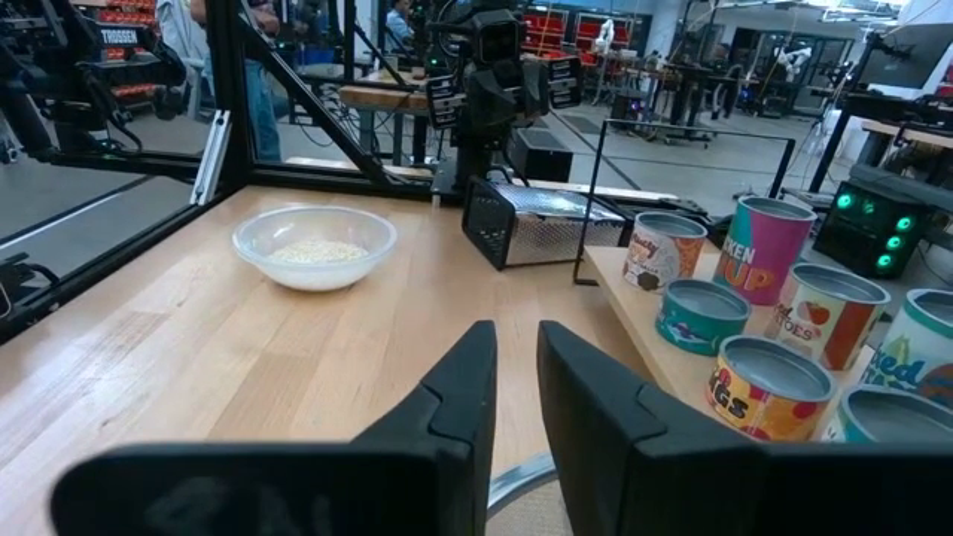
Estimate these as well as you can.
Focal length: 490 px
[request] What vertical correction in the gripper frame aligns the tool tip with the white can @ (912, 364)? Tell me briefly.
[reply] The gripper should go 9.2 centimetres down.
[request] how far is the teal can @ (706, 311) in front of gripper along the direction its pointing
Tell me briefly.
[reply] I'd say 22.7 centimetres.
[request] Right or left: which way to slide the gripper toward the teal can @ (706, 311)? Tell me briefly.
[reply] Right, no doubt.
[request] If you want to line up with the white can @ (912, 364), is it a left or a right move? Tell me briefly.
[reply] Right, judging by the image.
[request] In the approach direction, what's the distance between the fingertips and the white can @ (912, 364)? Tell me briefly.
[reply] Approximately 14.1 centimetres.
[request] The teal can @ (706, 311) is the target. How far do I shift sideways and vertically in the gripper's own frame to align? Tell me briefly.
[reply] You'd move 16.2 centimetres right and 10.0 centimetres down.
